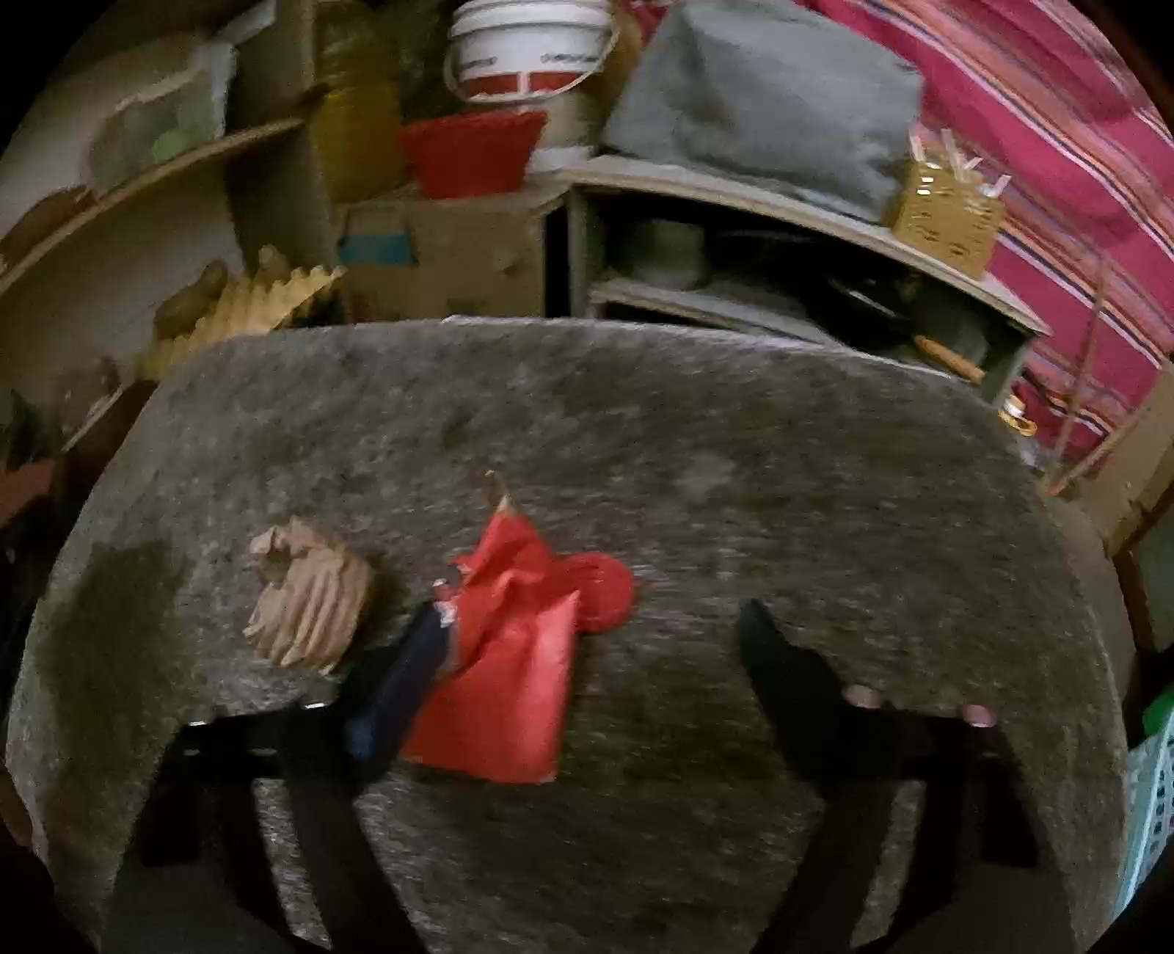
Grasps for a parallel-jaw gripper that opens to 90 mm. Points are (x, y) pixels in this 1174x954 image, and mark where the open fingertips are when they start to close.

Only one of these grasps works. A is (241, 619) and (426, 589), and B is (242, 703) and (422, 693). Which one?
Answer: A

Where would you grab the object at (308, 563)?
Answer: [[263, 683], [381, 547]]

